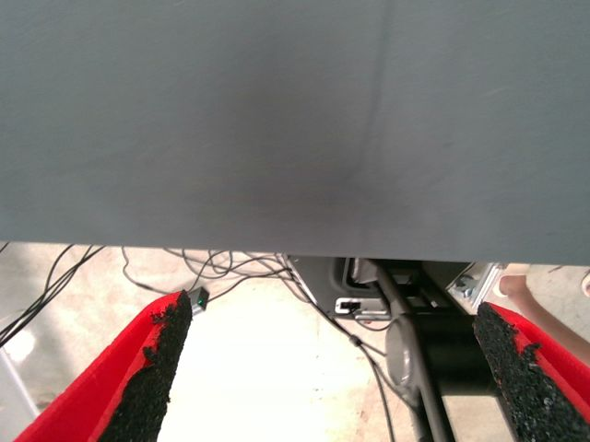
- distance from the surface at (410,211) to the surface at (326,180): 6.0 centimeters
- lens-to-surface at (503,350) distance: 8.5 centimeters
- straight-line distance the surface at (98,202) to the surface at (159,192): 4.0 centimeters
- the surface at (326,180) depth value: 21.8 centimeters
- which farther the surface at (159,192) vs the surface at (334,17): the surface at (159,192)
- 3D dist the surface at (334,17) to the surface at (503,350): 16.0 centimeters
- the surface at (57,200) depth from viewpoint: 21.8 centimeters
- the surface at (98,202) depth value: 22.0 centimeters
